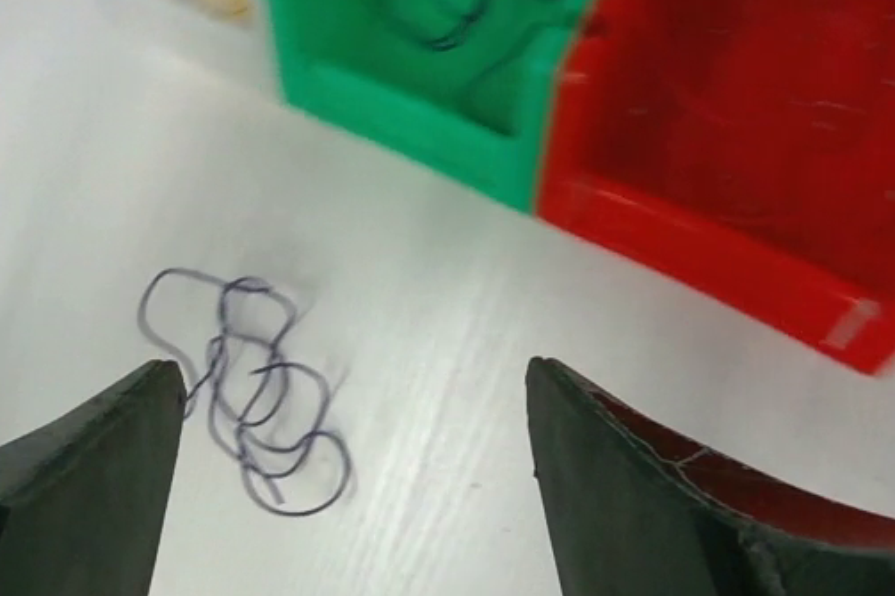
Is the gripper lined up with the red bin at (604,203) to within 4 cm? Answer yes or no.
No
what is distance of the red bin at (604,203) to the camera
Approximately 25.4 cm
